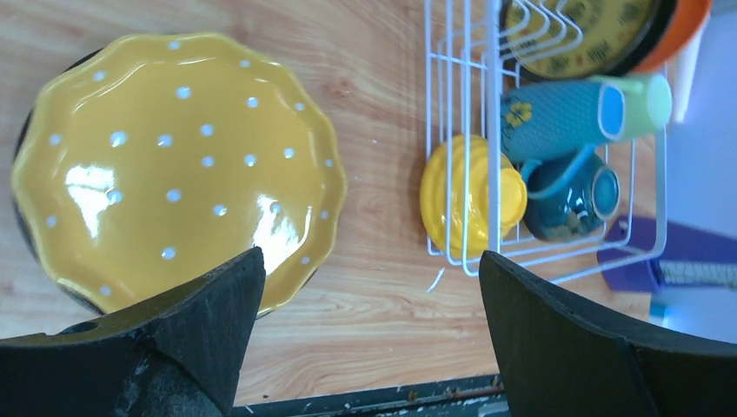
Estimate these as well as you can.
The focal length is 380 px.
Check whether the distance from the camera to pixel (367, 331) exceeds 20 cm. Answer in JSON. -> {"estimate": true}
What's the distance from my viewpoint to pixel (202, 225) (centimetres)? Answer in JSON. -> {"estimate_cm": 25.6}
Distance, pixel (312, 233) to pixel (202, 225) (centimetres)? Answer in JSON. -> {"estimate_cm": 8.0}
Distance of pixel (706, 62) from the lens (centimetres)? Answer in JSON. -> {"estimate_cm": 74.5}
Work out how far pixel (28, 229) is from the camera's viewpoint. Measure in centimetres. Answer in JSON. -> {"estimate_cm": 20.5}
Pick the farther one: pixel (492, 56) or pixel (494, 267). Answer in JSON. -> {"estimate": "pixel (492, 56)"}
